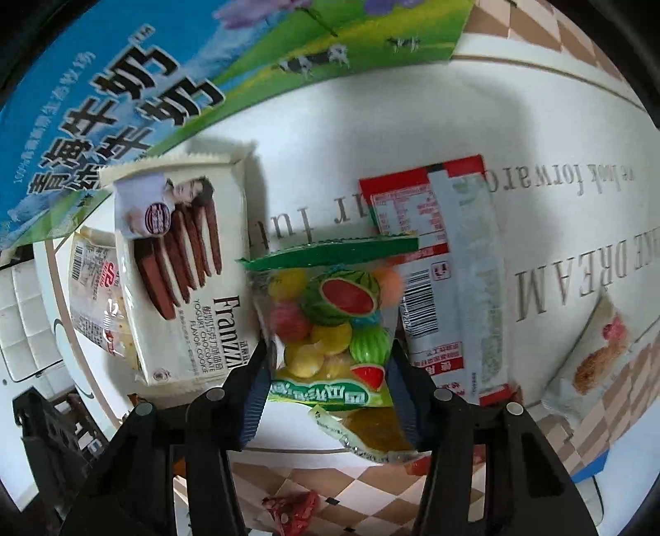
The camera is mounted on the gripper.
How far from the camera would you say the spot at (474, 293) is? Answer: Estimated at 0.133 m.
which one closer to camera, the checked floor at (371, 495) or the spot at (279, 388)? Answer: The spot at (279, 388).
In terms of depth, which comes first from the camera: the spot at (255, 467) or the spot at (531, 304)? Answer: It's the spot at (531, 304).
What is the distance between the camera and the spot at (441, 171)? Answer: The camera is 0.121 m from the spot at (441, 171).
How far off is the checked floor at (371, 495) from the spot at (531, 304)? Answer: Roughly 0.236 m.
